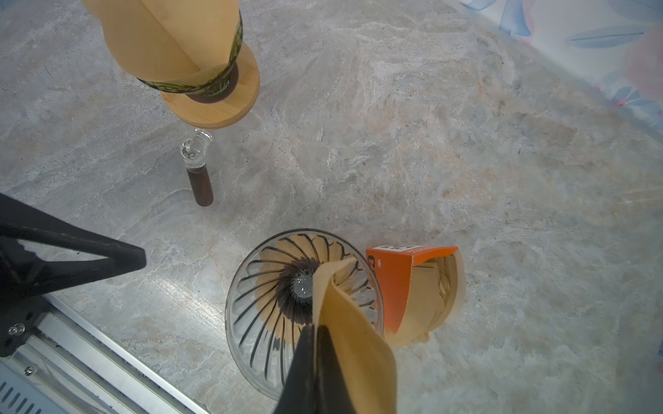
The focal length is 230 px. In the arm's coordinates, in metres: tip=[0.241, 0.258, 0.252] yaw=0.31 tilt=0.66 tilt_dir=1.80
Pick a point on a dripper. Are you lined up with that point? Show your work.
Dripper: pixel (273, 297)
Where the gripper would land if it went straight down: (302, 288)
Offset right in the image ≈ -0.028 m
Offset up in the image ≈ -0.005 m
Image right, in the arm's axes = (cos(yaw), sin(yaw)) = (cos(0.31), sin(0.31)) = (0.952, 0.305)
Image up, in the arm's axes = (-sin(yaw), cos(yaw)) = (-0.305, 0.952)
Move = offset right × image right + offset up × image up = -0.028 × (0.952, 0.305) + (-0.005) × (-0.305, 0.952) = (-0.025, -0.013) m
Goal = tip + move = (0.241, 0.258) + (-0.025, -0.013) = (0.216, 0.245) m
Length of the move = √((-0.025)² + (-0.013)²) = 0.028 m
Lined up (within 0.02 m)? 0.028 ≥ 0.02, so no
